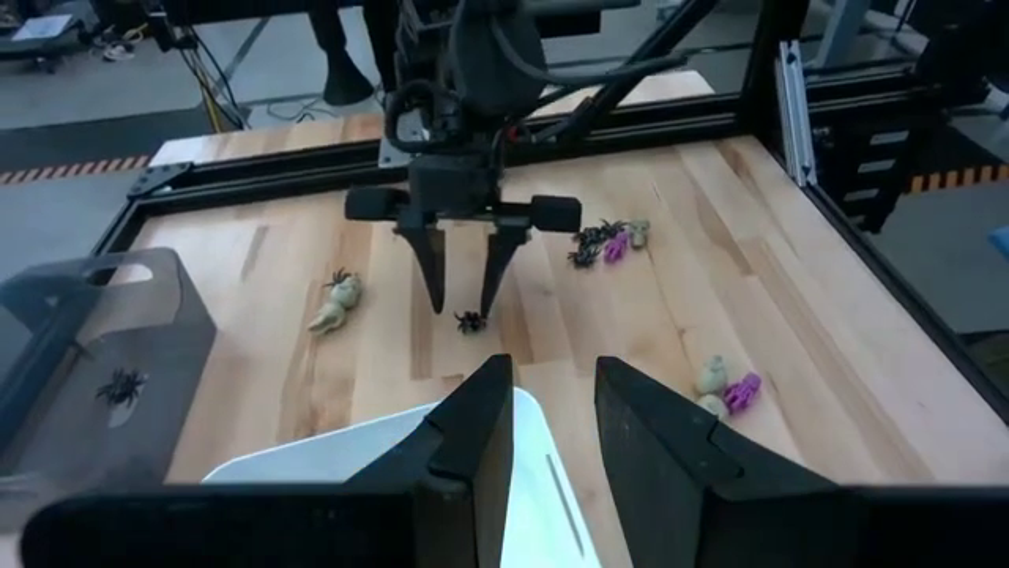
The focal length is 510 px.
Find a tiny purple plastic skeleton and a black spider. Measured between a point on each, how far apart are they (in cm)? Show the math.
Tiny purple plastic skeleton: at (741, 393), depth: about 36.3 cm
Black spider: at (120, 392), depth: about 41.4 cm
Difference in the image plane: about 48.5 cm
Depth difference = 41.4 - 36.3 = 5.1 cm
Total distance = sqrt(difference in the image plane^2 + depth difference^2) = sqrt(48.5^2 + 5.1^2) = 48.8 cm
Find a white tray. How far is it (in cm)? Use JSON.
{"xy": [547, 541], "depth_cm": 31.0}
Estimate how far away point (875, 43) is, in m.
2.36
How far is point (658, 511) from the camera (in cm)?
7.3
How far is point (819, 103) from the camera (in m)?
0.60
